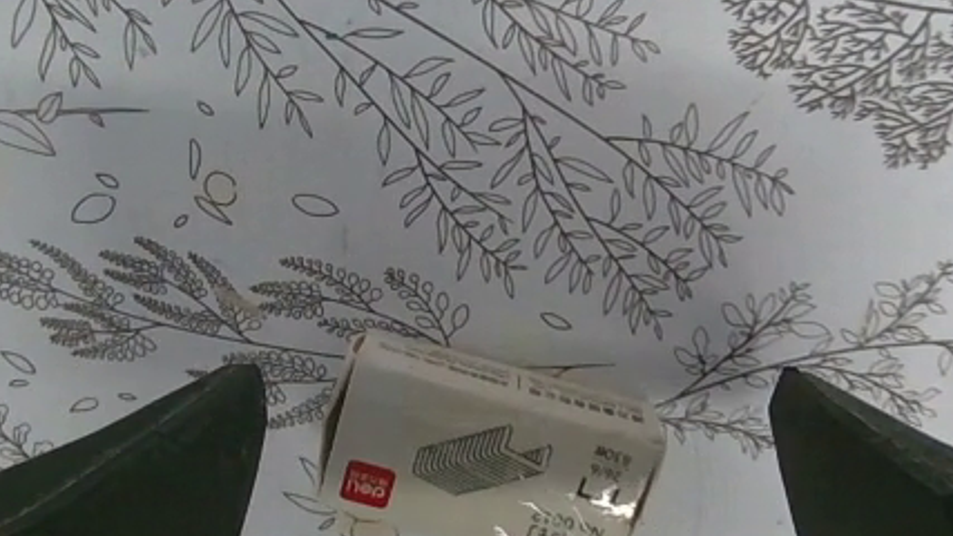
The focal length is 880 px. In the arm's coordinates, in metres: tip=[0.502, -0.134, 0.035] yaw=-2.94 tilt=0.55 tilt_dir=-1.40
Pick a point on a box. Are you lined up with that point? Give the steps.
Box: at (458, 447)
Spot straight below the gripper: (519, 388)
Error right in the image ≈ -0.010 m
Error up in the image ≈ -0.009 m
Image right, in the arm's axes = (cos(yaw), sin(yaw)) = (cos(-2.94), sin(-2.94)) = (-0.980, -0.200)
Image up, in the arm's axes = (-sin(yaw), cos(yaw)) = (0.200, -0.980)
Move = error right · image right + error up · image up = -0.010 · (-0.980, -0.200) + (-0.009) · (0.200, -0.980) = (0.008, 0.011) m
Target = tip + move = (0.502, -0.134) + (0.008, 0.011) = (0.510, -0.123) m
Distance to move = √(0.008² + 0.011²) = 0.014 m
Lined up (within 0.02 m)? 0.014 < 0.02, so yes
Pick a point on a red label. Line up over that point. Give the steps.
Red label: at (369, 485)
Spot straight below the gripper: (519, 388)
Error right in the image ≈ -0.026 m
Error up in the image ≈ -0.017 m
Image right, in the arm's axes = (cos(yaw), sin(yaw)) = (cos(-2.94), sin(-2.94)) = (-0.980, -0.200)
Image up, in the arm's axes = (-sin(yaw), cos(yaw)) = (0.200, -0.980)
Move = error right · image right + error up · image up = -0.026 · (-0.980, -0.200) + (-0.017) · (0.200, -0.980) = (0.022, 0.022) m
Target = tip + move = (0.502, -0.134) + (0.022, 0.022) = (0.524, -0.112) m
Distance to move = √(0.022² + 0.022²) = 0.031 m
Already lined up (within 0.02 m)? 0.031 ≥ 0.02, so no
